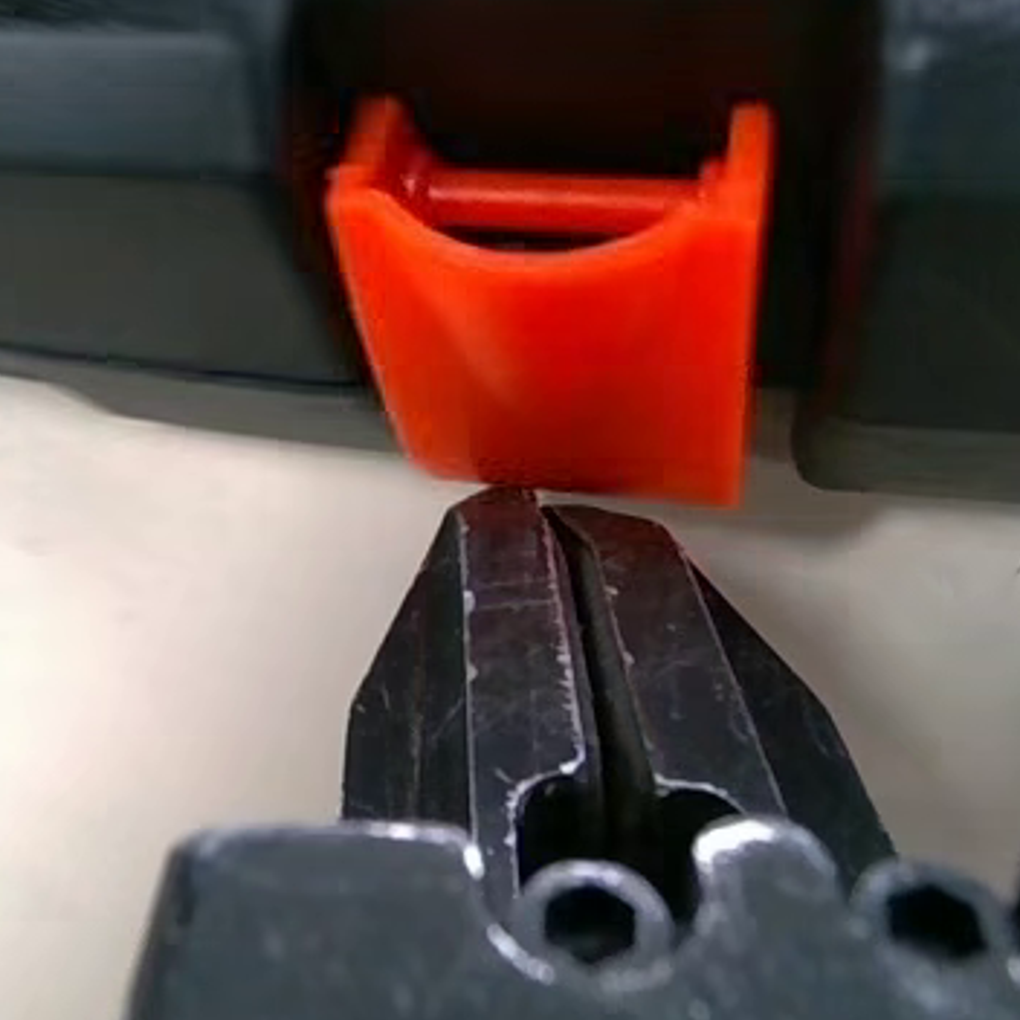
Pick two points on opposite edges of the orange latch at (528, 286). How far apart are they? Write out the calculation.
Actual span ≈ 2.7 cm
Opposite edges: (339, 271), (758, 306)
Apparent span = √((758 - 339)² + (306 - 271)²) = 420 px
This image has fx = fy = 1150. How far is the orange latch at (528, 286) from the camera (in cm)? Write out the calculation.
Distance = focal length · actual span / apparent span = 1150 · 2.7 / 420 = 7.4 cm
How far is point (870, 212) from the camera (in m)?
0.063
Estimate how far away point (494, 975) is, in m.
0.049
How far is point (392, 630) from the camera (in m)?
0.078
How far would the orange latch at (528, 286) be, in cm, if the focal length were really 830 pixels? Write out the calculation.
Distance = focal length · actual span / apparent span = 830 · 2.7 / 420 = 5.3 cm
